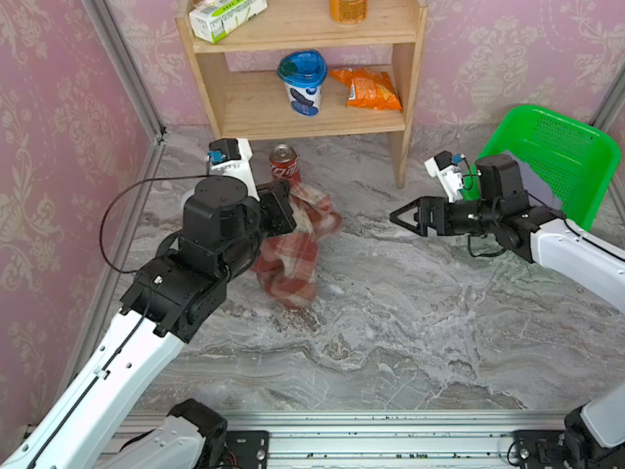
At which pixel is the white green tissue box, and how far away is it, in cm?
(215, 18), 73.1 cm
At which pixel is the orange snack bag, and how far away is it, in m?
(372, 88), 0.923 m
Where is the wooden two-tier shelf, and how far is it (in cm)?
(243, 107), 97.3 cm
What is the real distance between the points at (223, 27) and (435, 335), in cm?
67.6
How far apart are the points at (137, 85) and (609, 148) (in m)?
1.14
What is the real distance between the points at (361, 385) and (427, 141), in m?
0.63
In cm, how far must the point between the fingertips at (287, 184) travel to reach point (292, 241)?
10.1
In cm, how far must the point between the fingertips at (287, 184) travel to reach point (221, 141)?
14.8
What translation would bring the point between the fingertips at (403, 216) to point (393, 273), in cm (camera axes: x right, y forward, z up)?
-0.7, 11.3, -12.9
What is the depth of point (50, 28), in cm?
84.3
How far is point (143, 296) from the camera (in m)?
0.47
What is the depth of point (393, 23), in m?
0.80
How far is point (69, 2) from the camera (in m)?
0.90
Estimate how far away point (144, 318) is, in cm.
45.7
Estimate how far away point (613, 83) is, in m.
1.14
